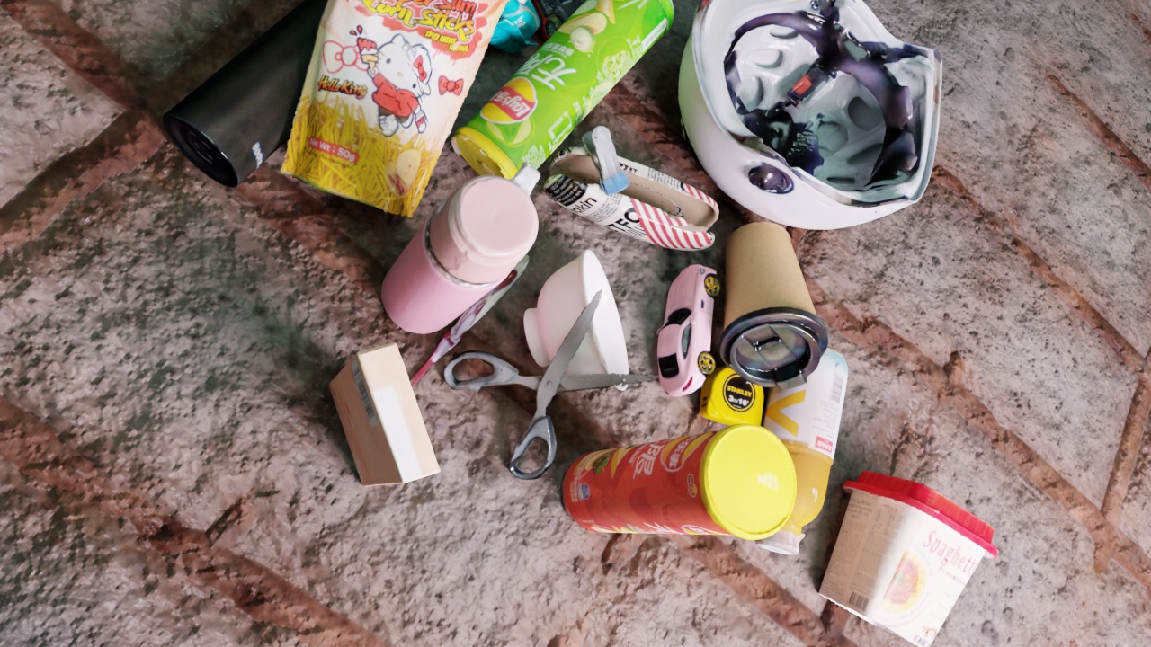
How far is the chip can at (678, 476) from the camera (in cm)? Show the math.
Edge pixels: (562, 482), (796, 482)
Physical size parallel to the image plane: about 17.2 cm
Apparent size = 796 - 562 = 234 px
Focal length: about 830 px
Distance from the camera = focal length * physical size / apparent size = 830 * 17.2 / 234 = 61.0 cm
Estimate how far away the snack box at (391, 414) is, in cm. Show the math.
Edge pixels: (358, 352), (403, 483)
Physical size parallel to the image plane: about 9.4 cm
Apparent size = sqrt((403 - 358)^2 + (483 - 352)^2) = 139 px
Distance from the camera = focal length * physical size / apparent size = 830 * 9.4 / 139 = 56.1 cm
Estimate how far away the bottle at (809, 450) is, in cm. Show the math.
Edge pixels: (828, 348), (792, 555)
Physical size parallel to the image plane: about 19.0 cm
Apparent size = sqrt((828 - 792)^2 + (555 - 348)^2) = 210 px
Distance from the camera = focal length * physical size / apparent size = 830 * 19.0 / 210 = 75.1 cm
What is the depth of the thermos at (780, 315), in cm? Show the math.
Edge pixels: (778, 225), (768, 387)
Physical size parallel to the image plane: about 14.6 cm
Apparent size = sqrt((778 - 768)^2 + (387 - 225)^2) = 162 px
Distance from the camera = focal length * physical size / apparent size = 830 * 14.6 / 162 = 74.8 cm
